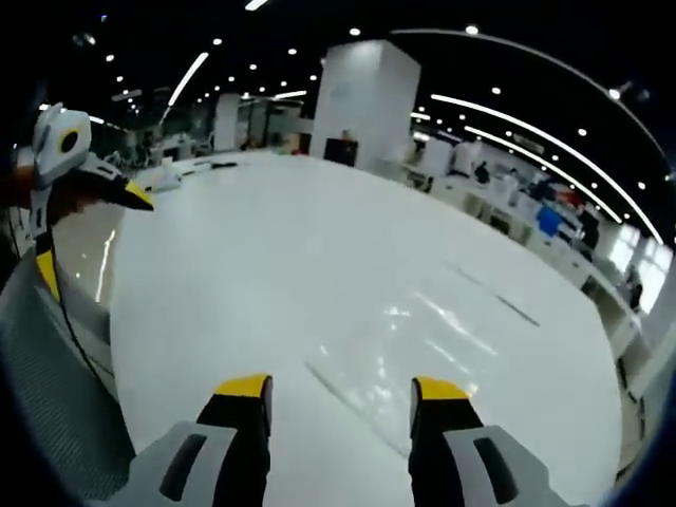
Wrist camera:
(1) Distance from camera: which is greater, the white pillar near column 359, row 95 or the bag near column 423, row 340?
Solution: The white pillar
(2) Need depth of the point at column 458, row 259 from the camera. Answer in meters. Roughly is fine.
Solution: 0.48m
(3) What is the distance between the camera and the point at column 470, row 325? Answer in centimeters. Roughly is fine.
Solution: 29cm
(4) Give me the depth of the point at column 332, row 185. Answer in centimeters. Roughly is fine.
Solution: 82cm
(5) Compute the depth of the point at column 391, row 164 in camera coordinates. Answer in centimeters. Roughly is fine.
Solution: 258cm
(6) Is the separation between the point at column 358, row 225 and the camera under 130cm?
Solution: Yep
